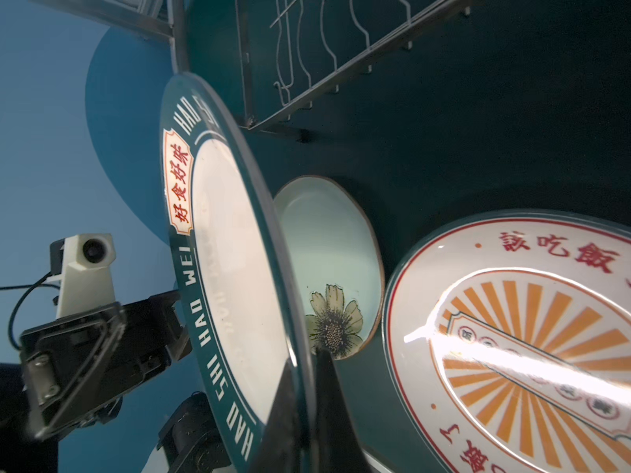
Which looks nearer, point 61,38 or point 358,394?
point 358,394

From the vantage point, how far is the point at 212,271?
0.613ft

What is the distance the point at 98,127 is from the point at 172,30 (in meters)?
0.464

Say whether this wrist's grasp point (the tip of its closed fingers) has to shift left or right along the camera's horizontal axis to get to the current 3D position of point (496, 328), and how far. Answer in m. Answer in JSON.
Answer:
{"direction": "right", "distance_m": 0.134}

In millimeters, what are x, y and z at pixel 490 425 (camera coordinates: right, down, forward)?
(127, 129, 213)

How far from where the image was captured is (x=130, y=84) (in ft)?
1.864

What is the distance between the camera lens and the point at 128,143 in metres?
0.569

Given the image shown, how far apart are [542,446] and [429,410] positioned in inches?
2.82

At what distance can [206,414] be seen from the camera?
1.239 feet

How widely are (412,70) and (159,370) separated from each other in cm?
33.2

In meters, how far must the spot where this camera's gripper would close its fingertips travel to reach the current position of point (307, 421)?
0.028

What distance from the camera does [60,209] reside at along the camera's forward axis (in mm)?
494

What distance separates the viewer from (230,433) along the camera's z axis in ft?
0.543

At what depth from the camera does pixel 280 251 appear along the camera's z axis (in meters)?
0.074

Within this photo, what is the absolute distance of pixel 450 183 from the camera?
21.7 cm

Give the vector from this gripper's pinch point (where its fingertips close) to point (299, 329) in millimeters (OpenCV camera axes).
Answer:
(2, -22, -23)

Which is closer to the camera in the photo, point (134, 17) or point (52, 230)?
point (134, 17)

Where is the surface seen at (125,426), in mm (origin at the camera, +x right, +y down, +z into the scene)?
(-442, 408, 604)

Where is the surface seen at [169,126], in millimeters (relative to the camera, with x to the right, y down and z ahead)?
(-89, -63, 152)

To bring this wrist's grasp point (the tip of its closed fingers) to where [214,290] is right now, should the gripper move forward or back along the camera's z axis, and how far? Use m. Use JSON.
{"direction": "forward", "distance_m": 0.092}

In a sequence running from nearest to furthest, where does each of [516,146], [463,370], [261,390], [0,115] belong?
[261,390], [516,146], [463,370], [0,115]

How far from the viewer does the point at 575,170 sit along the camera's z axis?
0.552 feet

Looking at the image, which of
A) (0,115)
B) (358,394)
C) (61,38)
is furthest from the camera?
(61,38)

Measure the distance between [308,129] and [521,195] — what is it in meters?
0.221

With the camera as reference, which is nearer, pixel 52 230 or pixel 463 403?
pixel 463 403

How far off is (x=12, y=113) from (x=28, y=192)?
0.456ft

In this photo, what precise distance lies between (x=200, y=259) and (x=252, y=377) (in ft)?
0.277
